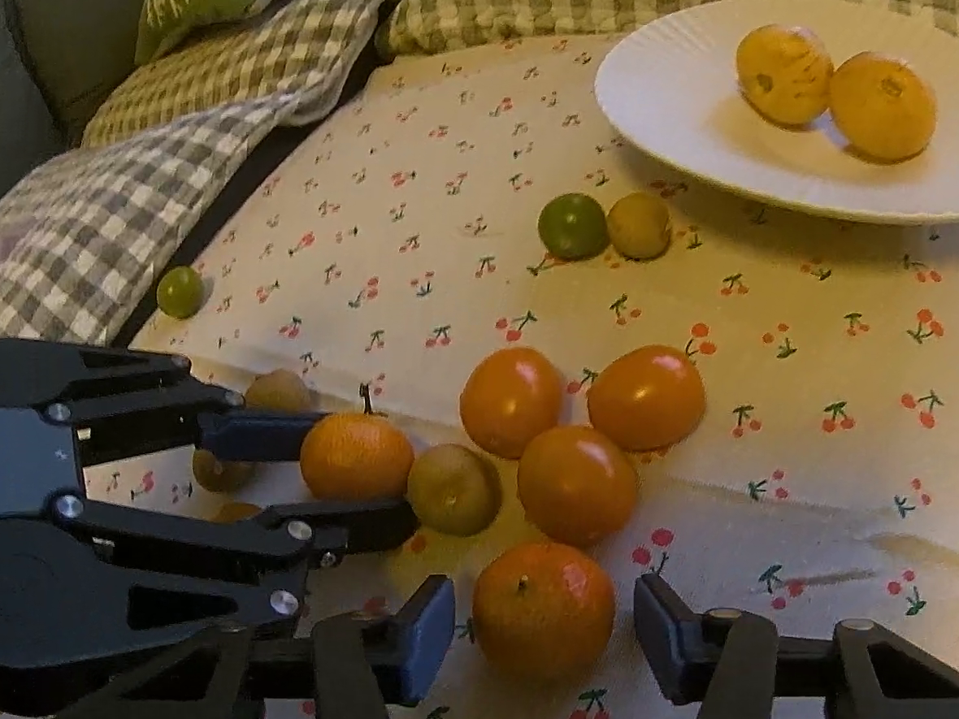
Which side edge of the image, left or right, would the white ribbed plate near (666, 88) reach first if pushed sideways along the shortest route out? Format: JSON
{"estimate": "right"}

To slide the white ribbed plate near (666, 88) to the horizontal centre of the photo, which way should it move, right or left? Format: JSON
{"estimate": "left"}

